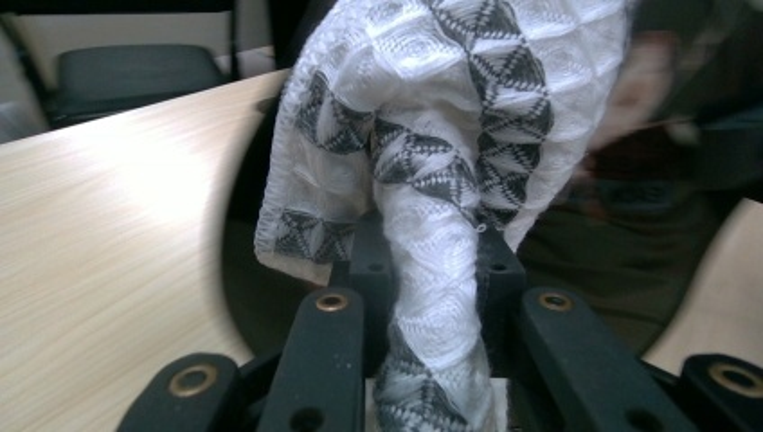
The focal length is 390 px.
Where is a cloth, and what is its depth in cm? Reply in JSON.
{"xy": [432, 180], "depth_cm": 8.0}
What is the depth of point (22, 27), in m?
0.791
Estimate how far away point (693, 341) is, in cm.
26.1
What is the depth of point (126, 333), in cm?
22.1
